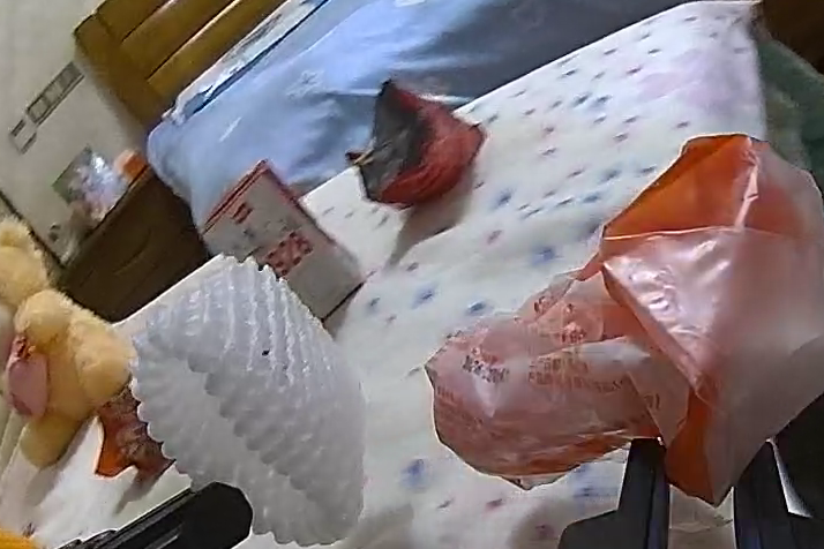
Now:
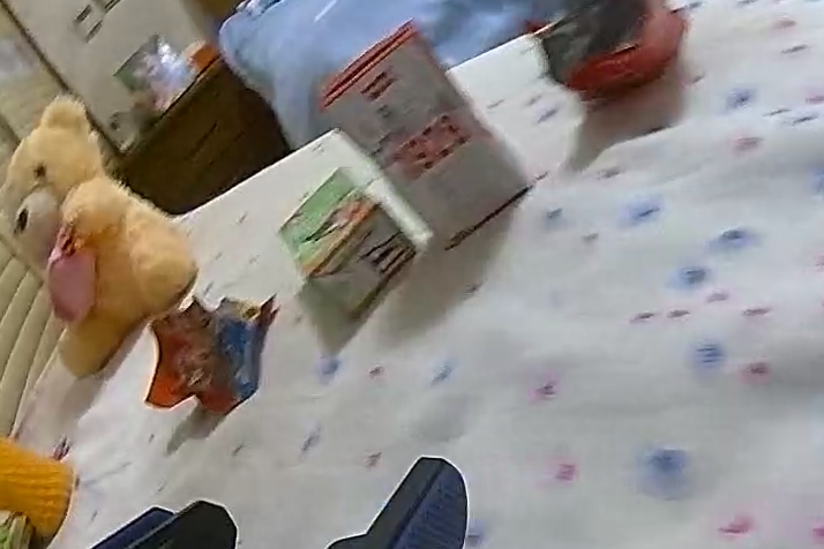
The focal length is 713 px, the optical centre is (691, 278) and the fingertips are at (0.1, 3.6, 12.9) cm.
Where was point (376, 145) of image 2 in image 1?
[250, 256]
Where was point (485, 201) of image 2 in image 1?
[331, 296]
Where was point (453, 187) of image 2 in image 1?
[307, 287]
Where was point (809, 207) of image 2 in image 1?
[526, 280]
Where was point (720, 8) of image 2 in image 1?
[511, 119]
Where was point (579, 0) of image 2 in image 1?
[390, 128]
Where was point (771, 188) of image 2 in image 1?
[506, 268]
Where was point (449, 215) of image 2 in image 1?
[305, 309]
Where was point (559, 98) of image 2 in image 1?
[385, 209]
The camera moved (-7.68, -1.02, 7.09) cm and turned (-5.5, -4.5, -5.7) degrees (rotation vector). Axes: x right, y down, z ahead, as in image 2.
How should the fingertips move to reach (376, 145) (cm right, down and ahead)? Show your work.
In image 1: (250, 256)
Lens distortion: too large to triangulate
Depth ≈ 25.7 cm
Right of the camera ≈ -12.3 cm
Down from the camera ≈ -5.2 cm
From the fingertips = (right, down, depth) - fingertips = (-12.3, -5.2, 25.7) - (0.1, 3.6, 12.9) = (-12.4, -8.8, 12.8) cm
Would the fingertips close on that exact spot? no
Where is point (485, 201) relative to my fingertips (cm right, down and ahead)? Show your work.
In image 1: (331, 296)
Lens distortion: too large to triangulate
Depth ≈ 28.4 cm
Right of the camera ≈ -8.5 cm
Down from the camera ≈ -3.2 cm
From the fingertips = (right, down, depth) - fingertips = (-8.5, -3.2, 28.4) - (0.1, 3.6, 12.9) = (-8.6, -6.8, 15.5) cm
Would the fingertips close on that exact spot? no
